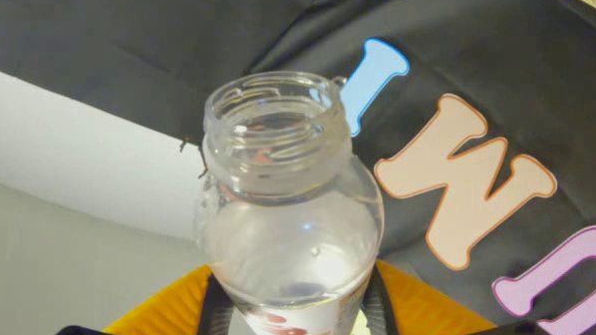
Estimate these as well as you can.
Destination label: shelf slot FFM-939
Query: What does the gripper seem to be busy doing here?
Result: Holding or moving a clear jar
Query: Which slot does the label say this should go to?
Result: The label says it should go to shelf slot FFM-939.
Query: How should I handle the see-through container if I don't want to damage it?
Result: Grip gently and keep it upright
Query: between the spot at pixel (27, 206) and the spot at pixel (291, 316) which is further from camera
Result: The spot at pixel (27, 206).
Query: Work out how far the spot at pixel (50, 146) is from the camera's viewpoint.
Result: 142.9 centimeters.
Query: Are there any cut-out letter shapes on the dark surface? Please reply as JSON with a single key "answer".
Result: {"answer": "yes"}
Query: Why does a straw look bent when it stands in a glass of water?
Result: Light changes direction as it passes between water and air, which is called refraction.
